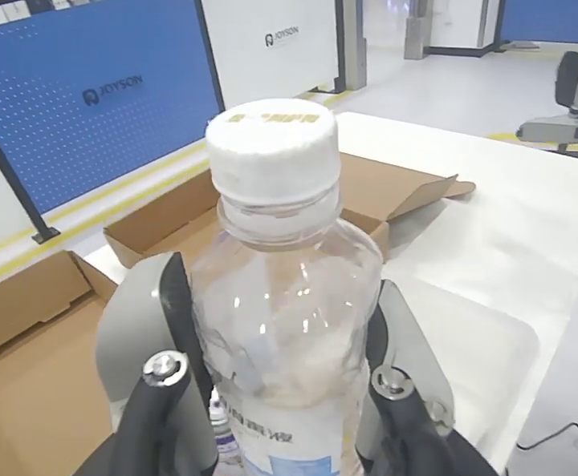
Q: Tell which is farther away: the point at (x=299, y=139) or the point at (x=56, y=277).
A: the point at (x=56, y=277)
Q: Tell which is farther away: the point at (x=473, y=26) or the point at (x=280, y=72).
A: the point at (x=473, y=26)
Q: Tell which is farther away: the point at (x=59, y=29) or the point at (x=270, y=30).
A: the point at (x=270, y=30)
Q: Find the distance between the point at (x=174, y=91) and the camera. Measure in m. Round it.
A: 2.6 m
Q: If you measured straight from the point at (x=56, y=277) to the point at (x=59, y=29) with a ruler, what would you get? Measure in m. Round it.
A: 2.1 m
Q: How long would a straight line from the point at (x=299, y=139) to the point at (x=280, y=72) be? Measure in m. Round it.
A: 3.4 m
